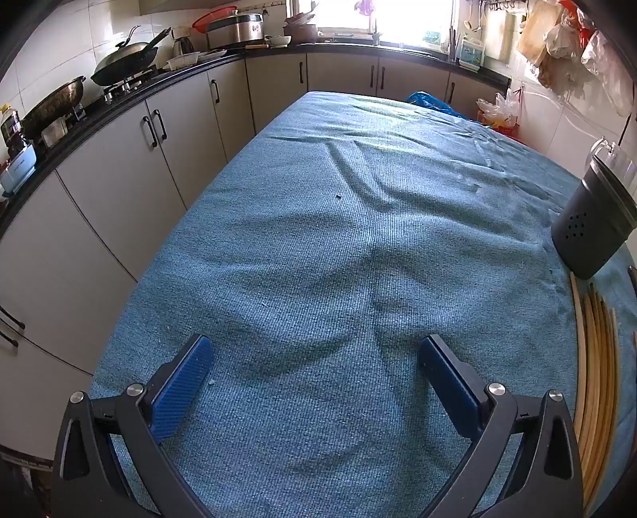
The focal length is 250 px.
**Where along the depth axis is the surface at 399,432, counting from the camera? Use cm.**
Around 8.5 cm.

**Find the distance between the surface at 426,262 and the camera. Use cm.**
Around 13.9 cm.

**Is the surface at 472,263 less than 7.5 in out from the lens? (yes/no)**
Yes.

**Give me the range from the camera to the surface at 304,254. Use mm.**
Around 142 mm.

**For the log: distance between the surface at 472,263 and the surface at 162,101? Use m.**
Around 0.987 m.

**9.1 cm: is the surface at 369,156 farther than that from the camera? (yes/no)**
Yes.

